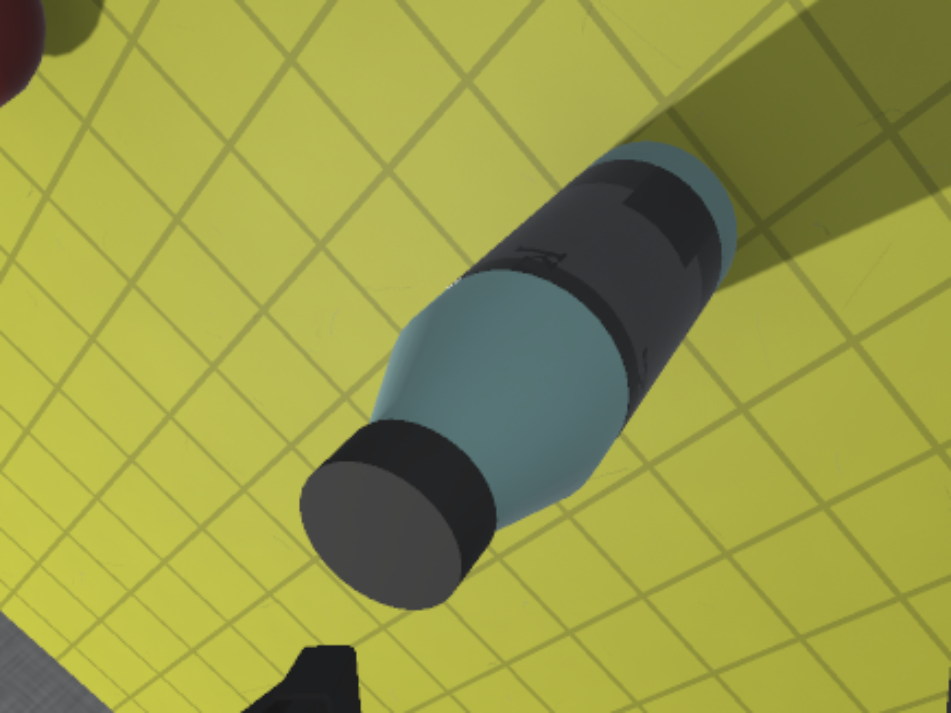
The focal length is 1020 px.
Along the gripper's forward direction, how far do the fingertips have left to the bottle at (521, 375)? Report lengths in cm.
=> About 5.4 cm.
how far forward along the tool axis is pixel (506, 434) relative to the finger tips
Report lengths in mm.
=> About 47 mm.
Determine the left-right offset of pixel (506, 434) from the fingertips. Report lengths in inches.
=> Left: 0.9 in.
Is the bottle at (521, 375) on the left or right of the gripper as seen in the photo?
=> Left.
